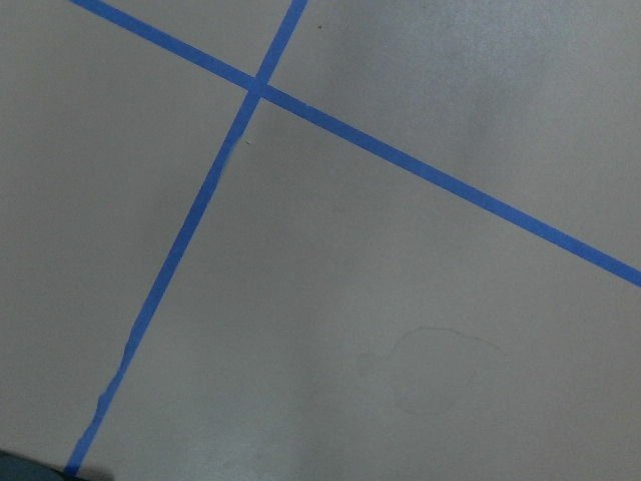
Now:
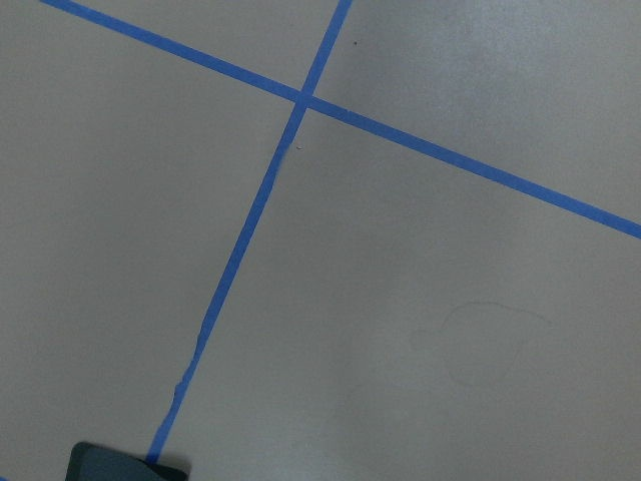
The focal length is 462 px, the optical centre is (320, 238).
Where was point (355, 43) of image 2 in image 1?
[319, 27]
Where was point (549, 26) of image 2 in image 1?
[538, 27]
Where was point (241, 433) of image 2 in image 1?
[170, 449]
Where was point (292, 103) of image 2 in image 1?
[245, 91]
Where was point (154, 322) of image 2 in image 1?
[77, 325]
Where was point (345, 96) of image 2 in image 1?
[304, 88]
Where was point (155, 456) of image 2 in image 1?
[75, 468]
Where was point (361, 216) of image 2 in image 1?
[313, 225]
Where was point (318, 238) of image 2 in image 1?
[265, 246]
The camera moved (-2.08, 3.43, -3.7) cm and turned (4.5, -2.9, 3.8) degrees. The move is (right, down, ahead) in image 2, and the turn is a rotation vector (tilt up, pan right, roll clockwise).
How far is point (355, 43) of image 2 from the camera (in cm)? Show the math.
Match in image 1: (319, 27)
Lens distortion: small
Without the rotation = (319, 27) rotated by (-4.5, 2.9, -3.8) degrees = (330, 69)
Disparity in y = 69 - 43 = 26 px
Pixels from centre = 69 - 238 = -169 px
Depth = (focal length · move down - pixels from centre · move ahead) / disparity = (462 · 3.43 - (-169) · (-3.7)) / 26 = (1584.66 - 625.3) / 26 = 959.36 / 26 = 36.9 cm
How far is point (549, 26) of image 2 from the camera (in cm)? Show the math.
Match in image 1: (538, 27)
Lens distortion: small
Without the rotation = (538, 27) rotated by (-4.5, 2.9, -3.8) degrees = (546, 50)
Disparity in y = 50 - 26 = 24 px
Pixels from centre = 50 - 238 = -188 px
Depth = (focal length · move down - pixels from centre · move ahead) / disparity = (462 · 3.43 - (-188) · (-3.7)) / 24 = (1584.66 - 695.6) / 24 = 889.06 / 24 = 37.0 cm
